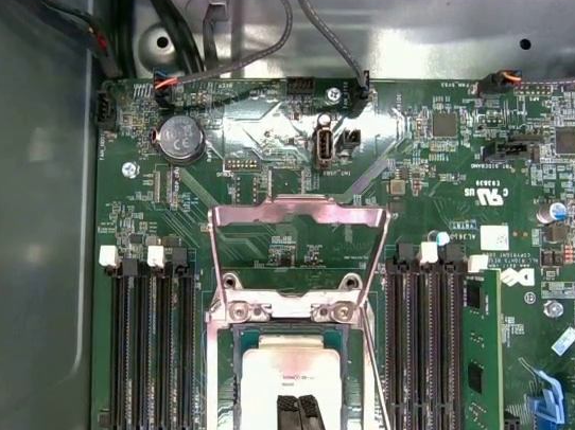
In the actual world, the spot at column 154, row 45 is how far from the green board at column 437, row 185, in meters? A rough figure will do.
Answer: 0.16 meters
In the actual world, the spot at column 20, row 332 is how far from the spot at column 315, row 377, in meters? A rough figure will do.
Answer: 0.12 meters
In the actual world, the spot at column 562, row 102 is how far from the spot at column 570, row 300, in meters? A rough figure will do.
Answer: 0.09 meters
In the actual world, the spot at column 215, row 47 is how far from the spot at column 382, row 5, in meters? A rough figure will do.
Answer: 0.09 meters
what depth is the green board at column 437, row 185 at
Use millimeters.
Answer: 198 millimeters
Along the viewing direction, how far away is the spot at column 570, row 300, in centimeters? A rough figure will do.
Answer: 20 centimeters
